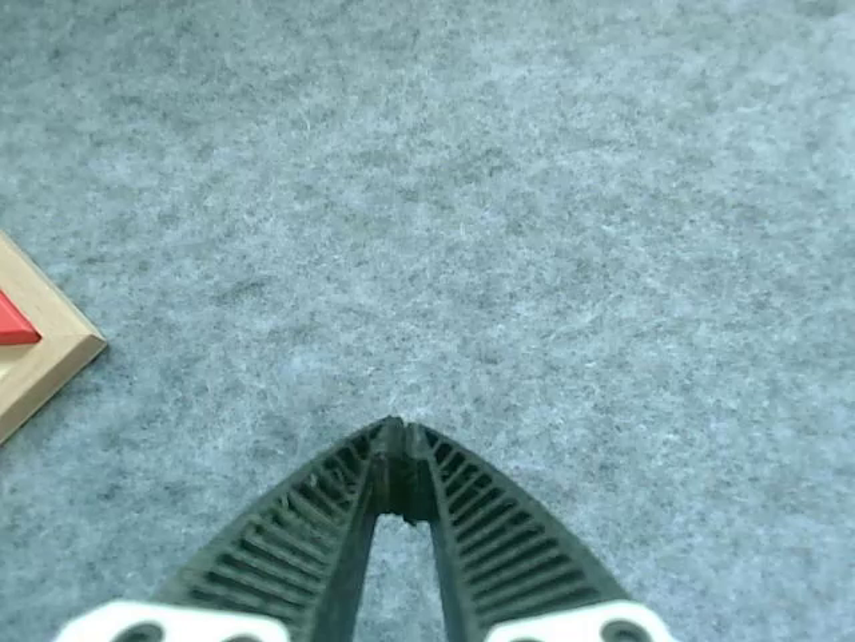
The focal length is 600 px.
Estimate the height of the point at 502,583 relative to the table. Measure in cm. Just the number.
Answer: 6.3
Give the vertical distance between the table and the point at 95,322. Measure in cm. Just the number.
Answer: 0.0
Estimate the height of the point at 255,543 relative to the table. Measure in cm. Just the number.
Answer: 6.2
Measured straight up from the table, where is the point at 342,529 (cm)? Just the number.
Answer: 5.6
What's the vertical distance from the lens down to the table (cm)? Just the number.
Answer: 15.4
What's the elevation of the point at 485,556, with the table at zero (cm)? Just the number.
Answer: 5.9
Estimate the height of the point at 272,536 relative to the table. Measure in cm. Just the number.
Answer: 6.0
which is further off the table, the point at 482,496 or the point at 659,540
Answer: point at 482,496
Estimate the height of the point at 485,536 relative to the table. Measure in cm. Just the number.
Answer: 5.6
